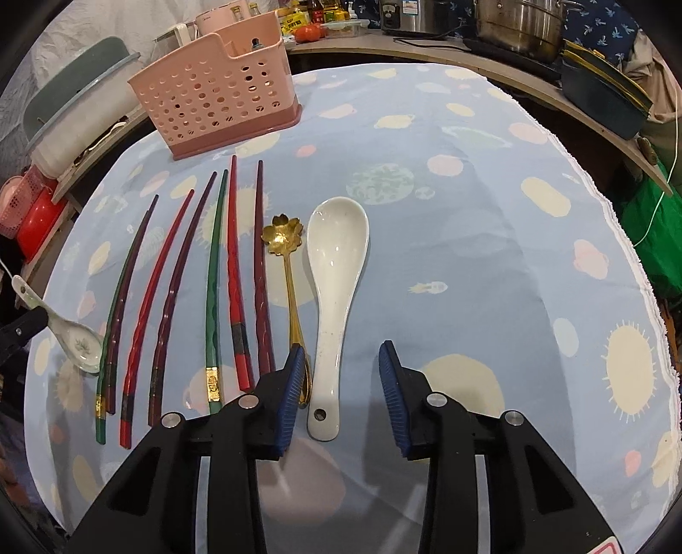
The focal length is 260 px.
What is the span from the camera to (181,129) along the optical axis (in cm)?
24.0

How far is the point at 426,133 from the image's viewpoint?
213 mm

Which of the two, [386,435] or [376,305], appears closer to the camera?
[386,435]

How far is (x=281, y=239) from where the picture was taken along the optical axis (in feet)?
0.558

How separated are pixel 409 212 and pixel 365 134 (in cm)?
11.5

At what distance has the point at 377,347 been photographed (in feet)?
0.424

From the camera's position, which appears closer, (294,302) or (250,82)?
(294,302)

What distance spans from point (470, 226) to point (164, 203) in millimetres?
292

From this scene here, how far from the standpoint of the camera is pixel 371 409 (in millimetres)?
114

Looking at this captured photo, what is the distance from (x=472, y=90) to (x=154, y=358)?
463 millimetres

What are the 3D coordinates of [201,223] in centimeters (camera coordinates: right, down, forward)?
(-12.1, -5.4, 20.0)

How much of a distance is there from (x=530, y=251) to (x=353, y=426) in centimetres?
14.6

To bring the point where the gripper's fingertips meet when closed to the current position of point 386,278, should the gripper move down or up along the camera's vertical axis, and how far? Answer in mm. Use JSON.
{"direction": "up", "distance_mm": 41}

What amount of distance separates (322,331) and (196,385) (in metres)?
0.083

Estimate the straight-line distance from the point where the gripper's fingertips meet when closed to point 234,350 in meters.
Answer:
0.063

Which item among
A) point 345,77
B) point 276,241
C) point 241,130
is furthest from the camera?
point 345,77

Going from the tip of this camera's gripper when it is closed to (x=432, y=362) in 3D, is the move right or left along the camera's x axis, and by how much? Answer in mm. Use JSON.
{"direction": "right", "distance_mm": 42}

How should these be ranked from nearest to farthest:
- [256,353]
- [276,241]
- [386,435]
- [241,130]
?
[386,435], [256,353], [276,241], [241,130]

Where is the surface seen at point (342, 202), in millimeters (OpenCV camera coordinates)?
(0, -53, 161)

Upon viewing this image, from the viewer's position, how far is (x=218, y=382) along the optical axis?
130mm

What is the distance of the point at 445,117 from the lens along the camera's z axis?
0.739 ft

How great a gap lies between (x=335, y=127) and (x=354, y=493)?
30.0 cm

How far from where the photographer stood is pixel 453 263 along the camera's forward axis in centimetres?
14.4

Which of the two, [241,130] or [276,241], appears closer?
[276,241]

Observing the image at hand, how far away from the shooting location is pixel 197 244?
0.187m

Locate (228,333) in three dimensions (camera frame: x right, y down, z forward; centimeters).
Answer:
(-6.8, 2.8, 14.6)

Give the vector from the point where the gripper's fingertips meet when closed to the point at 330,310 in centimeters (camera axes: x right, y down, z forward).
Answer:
(-0.8, -2.4, 1.0)
